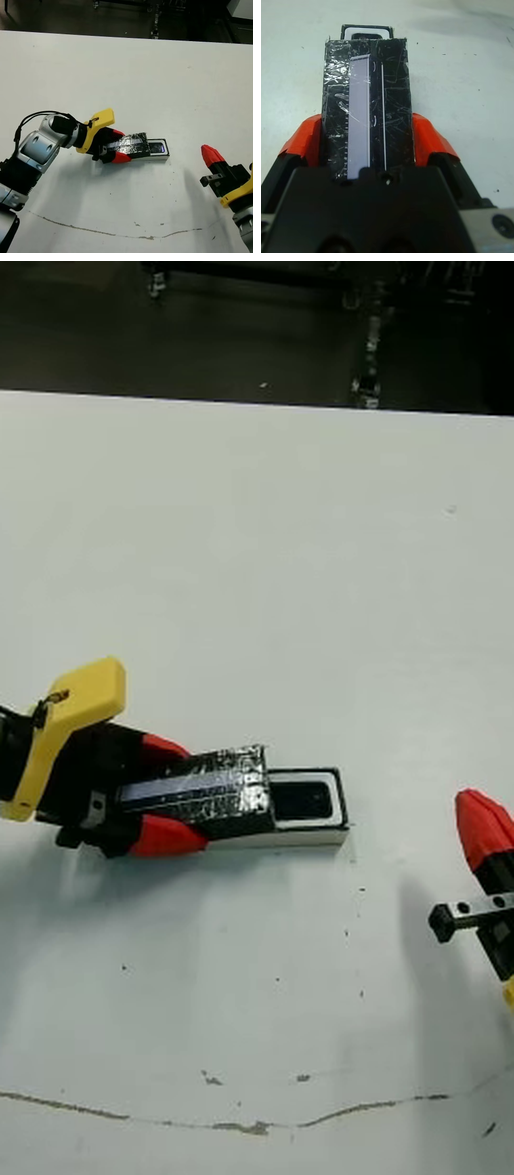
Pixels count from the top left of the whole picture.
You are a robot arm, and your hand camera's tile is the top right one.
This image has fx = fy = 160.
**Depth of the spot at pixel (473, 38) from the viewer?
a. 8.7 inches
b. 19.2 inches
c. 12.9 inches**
a

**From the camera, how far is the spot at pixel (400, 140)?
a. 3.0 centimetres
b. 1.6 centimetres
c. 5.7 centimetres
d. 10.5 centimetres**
d

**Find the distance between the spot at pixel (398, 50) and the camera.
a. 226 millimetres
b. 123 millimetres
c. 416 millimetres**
b

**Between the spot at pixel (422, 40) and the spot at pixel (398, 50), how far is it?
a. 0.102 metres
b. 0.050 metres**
a

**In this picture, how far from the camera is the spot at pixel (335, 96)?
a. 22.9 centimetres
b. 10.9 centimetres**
b

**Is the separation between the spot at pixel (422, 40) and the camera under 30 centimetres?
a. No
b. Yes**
b

